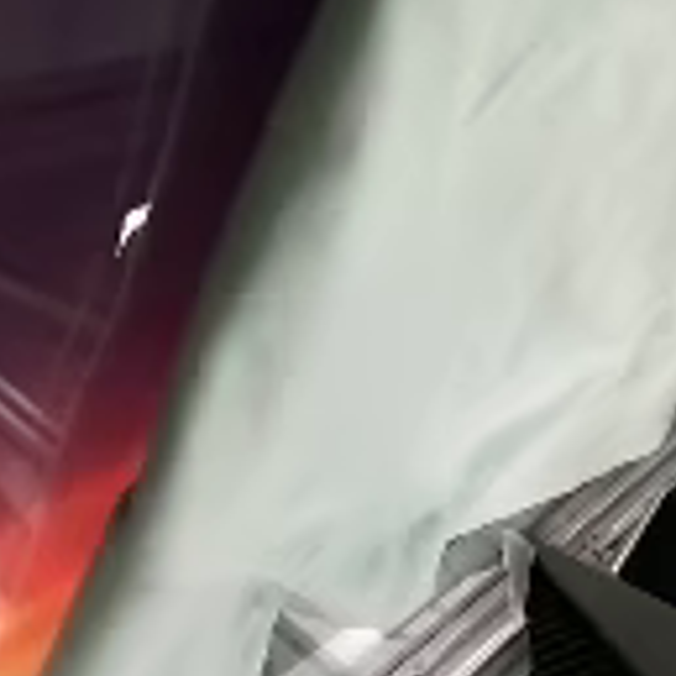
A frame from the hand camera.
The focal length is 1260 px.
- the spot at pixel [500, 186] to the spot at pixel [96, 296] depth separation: 0.105 metres
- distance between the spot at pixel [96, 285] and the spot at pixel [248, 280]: 0.044 metres
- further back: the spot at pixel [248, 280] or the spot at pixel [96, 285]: The spot at pixel [248, 280]
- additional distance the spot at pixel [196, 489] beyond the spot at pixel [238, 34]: 0.080 metres
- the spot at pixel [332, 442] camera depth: 0.320 metres
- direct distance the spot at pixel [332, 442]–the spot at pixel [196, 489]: 0.055 metres
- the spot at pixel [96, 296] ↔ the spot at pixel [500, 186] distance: 0.134 metres
